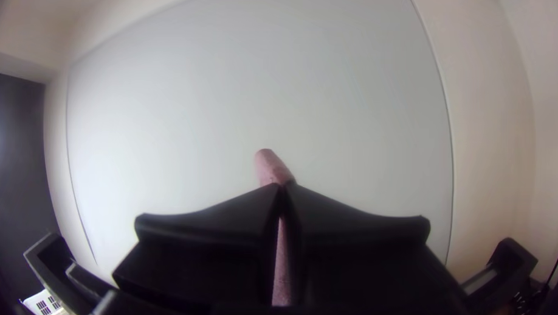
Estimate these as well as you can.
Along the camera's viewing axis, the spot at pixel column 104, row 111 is 68.1 centimetres out.
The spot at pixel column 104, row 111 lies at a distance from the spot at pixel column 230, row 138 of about 65.5 centimetres.
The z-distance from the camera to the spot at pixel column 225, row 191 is 64.2 centimetres.
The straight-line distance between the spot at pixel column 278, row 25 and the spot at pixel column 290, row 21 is 4.3 centimetres.
